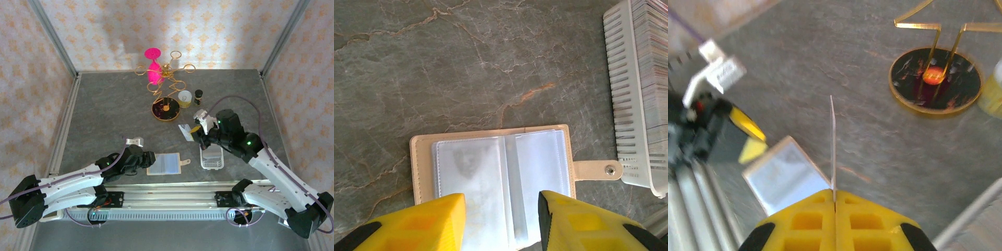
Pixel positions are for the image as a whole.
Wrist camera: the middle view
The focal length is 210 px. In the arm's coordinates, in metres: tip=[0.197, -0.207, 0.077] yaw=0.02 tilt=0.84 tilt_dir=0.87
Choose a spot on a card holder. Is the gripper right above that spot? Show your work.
Card holder: pixel (490, 178)
Where the gripper would land: (451, 187)
Error right in the image ≈ 0.031 m
Error up in the image ≈ 0.004 m
Image right, in the arm's axes = (cos(yaw), sin(yaw)) = (cos(0.02), sin(0.02)) = (1.000, 0.020)
Image up, in the arm's axes = (-sin(yaw), cos(yaw)) = (-0.020, 1.000)
Move = error right × image right + error up × image up = 0.031 × (1.000, 0.020) + 0.004 × (-0.020, 1.000) = (0.031, 0.005) m
Goal = tip + move = (0.197, -0.207) + (0.031, 0.005) = (0.228, -0.202) m
Length of the move = √(0.031² + 0.005²) = 0.031 m
Lined up (within 0.02 m)? 0.031 ≥ 0.02, so no
